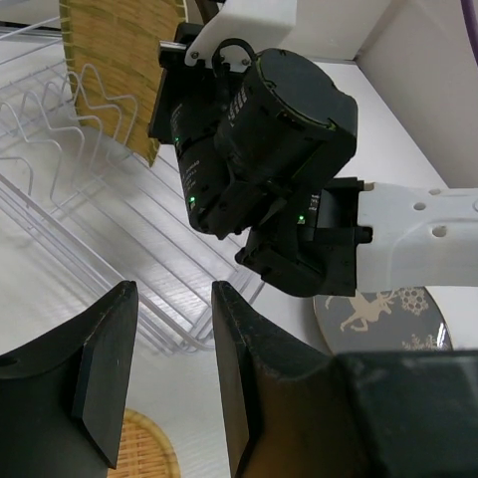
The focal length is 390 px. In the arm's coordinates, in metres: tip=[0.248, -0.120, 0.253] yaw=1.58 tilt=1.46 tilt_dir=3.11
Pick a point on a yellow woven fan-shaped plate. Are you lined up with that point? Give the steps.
Yellow woven fan-shaped plate: pixel (146, 452)
Going straight down, the gripper lands at: (93, 405)
Gap right in the image ≈ 0.049 m
Gap up in the image ≈ -0.037 m
Image right, in the arm's axes = (cos(yaw), sin(yaw)) = (cos(1.58), sin(1.58)) = (-0.009, 1.000)
Image up, in the arm's axes = (-sin(yaw), cos(yaw)) = (-1.000, -0.009)
Move = gap right * image right + gap up * image up = 0.049 * (-0.009, 1.000) + (-0.037) * (-1.000, -0.009) = (0.037, 0.049) m
Target = tip + move = (0.248, -0.120) + (0.037, 0.049) = (0.285, -0.071) m
Distance to move = sqrt(0.037^2 + 0.049^2) = 0.061 m
Lined up (within 0.02 m)? 0.061 >= 0.02, so no
